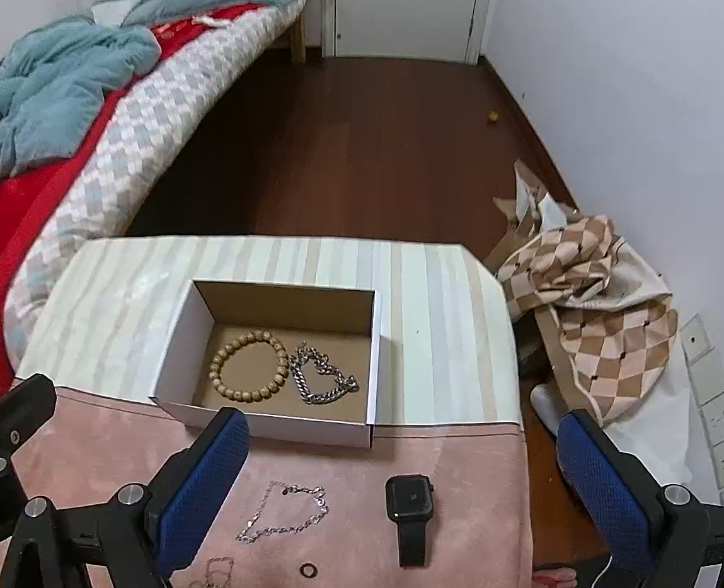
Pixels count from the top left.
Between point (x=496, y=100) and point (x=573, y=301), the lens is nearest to point (x=573, y=301).
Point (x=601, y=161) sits 0.901 meters from the camera.
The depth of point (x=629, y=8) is 0.607 meters.
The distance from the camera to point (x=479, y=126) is 1.497 meters.
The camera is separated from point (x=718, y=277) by 0.488 meters.
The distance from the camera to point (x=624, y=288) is 0.655 meters.
